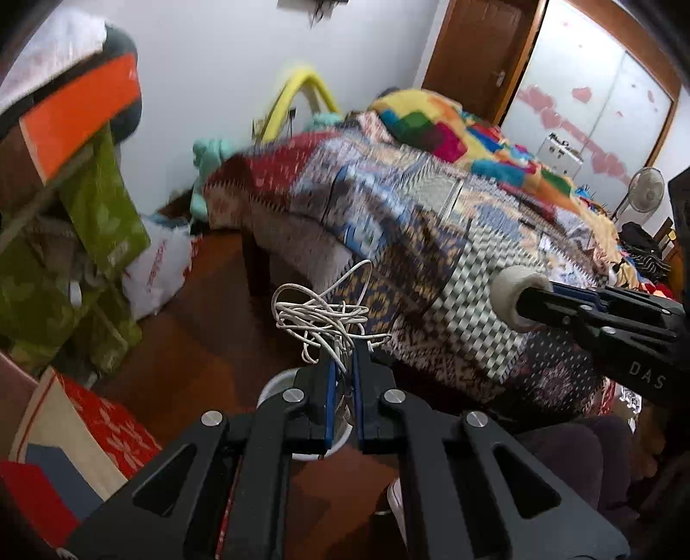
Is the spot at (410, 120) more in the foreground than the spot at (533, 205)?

No

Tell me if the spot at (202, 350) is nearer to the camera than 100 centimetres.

Yes

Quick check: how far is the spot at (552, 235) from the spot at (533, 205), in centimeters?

14.8 centimetres

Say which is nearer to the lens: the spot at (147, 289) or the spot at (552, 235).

The spot at (552, 235)

